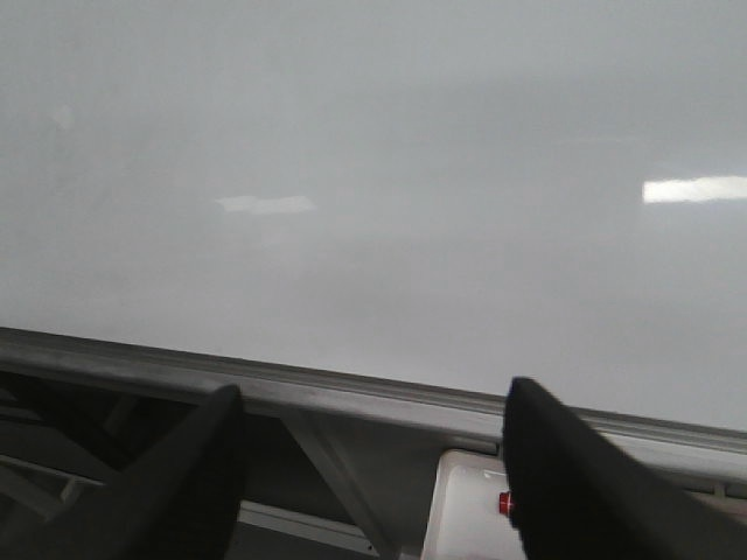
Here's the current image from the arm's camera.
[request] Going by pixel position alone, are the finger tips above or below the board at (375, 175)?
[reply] below
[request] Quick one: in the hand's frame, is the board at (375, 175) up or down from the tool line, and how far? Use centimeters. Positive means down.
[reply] -2.3
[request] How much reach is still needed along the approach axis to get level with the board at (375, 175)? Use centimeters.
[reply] 14.0
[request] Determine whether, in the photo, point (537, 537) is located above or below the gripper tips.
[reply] below
